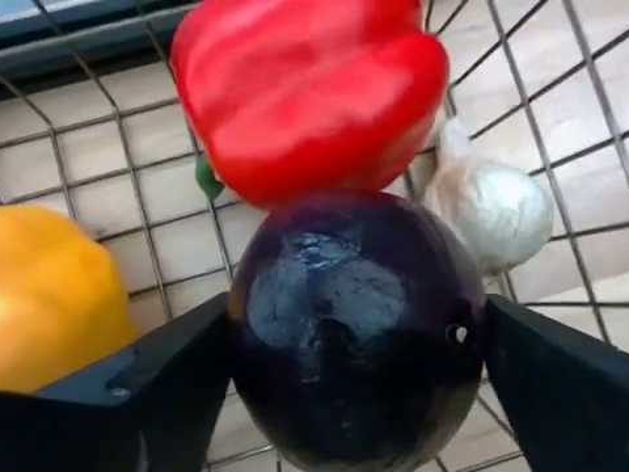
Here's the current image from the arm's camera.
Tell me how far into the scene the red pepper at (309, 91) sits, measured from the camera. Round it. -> 13 cm
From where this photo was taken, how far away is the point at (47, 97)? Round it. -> 19 cm
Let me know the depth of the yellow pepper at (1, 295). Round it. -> 12 cm
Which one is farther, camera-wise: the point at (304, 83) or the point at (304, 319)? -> The point at (304, 83)
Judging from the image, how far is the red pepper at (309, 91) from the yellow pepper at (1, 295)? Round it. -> 11 cm
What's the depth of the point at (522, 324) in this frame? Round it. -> 9 cm
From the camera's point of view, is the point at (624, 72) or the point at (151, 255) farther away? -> The point at (624, 72)
